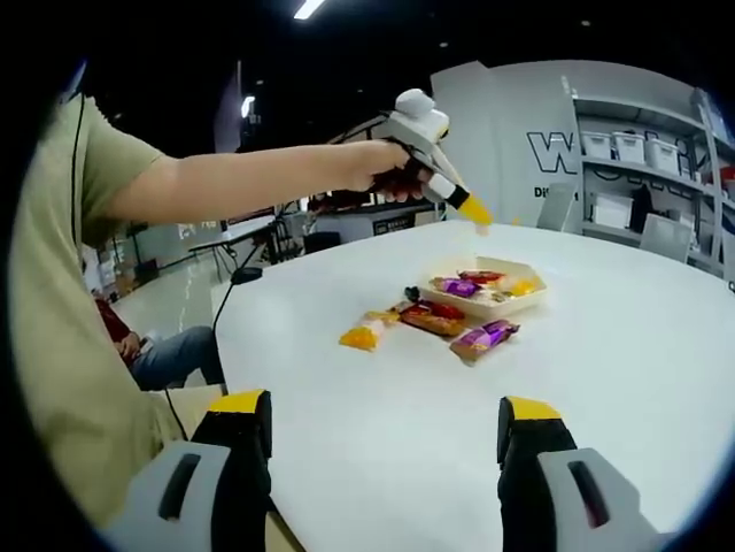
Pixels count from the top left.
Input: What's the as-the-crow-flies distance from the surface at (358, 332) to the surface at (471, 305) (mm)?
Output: It comes to 144 millimeters.
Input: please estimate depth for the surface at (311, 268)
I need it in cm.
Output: About 63.5 centimeters.
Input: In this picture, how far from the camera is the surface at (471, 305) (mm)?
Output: Somewhere near 290 millimeters.
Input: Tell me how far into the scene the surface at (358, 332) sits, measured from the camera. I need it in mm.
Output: Looks like 286 millimeters.
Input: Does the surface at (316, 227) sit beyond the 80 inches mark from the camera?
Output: yes
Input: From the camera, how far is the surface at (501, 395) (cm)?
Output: 18.2 centimeters or so.
